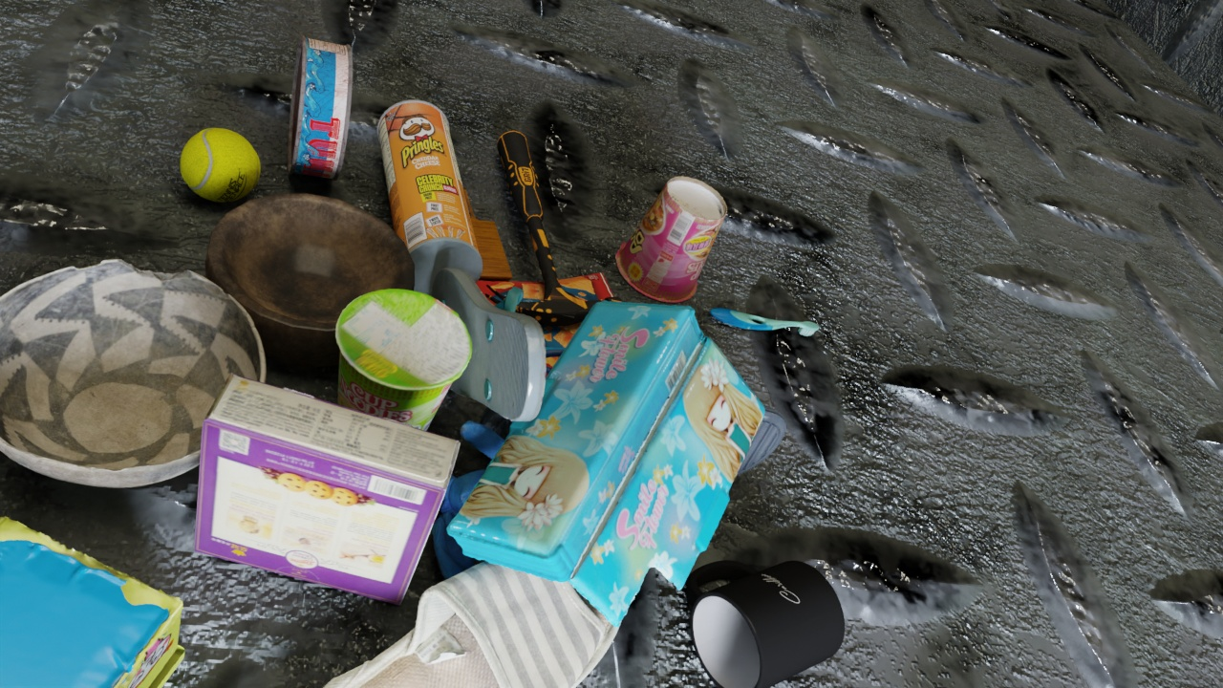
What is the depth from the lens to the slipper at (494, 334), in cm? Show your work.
Edges: (441, 269), (532, 419)
Physical size across the line of sight ≈ 13.7 cm
Apparent size = sqrt((532 - 441)^2 + (419 - 269)^2) = 175 px
Focal length ≈ 880 px
Distance from the camera = focal length * physical size / apparent size = 880 * 13.7 / 175 = 68.9 cm
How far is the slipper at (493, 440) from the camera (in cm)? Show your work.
Edges: (463, 440), (785, 428)
Physical size across the line of sight ≈ 27.6 cm
Apparent size = sqrt((785 - 463)^2 + (440 - 428)^2) = 322 px
Distance from the camera = focal length * physical size / apparent size = 880 * 27.6 / 322 = 75.4 cm
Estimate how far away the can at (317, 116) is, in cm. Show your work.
Edges: (329, 41), (313, 175)
Physical size across the line of sight ≈ 13.0 cm
Apparent size = sqrt((329 - 313)^2 + (175 - 41)^2) = 135 px
Distance from the camera = focal length * physical size / apparent size = 880 * 13.0 / 135 = 84.7 cm
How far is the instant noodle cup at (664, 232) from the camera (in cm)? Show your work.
Edges: (695, 178), (648, 297)
Physical size across the line of sight ≈ 13.7 cm
Apparent size = sqrt((695 - 648)^2 + (297 - 178)^2) = 128 px
Distance from the camera = focal length * physical size / apparent size = 880 * 13.7 / 128 = 94.2 cm
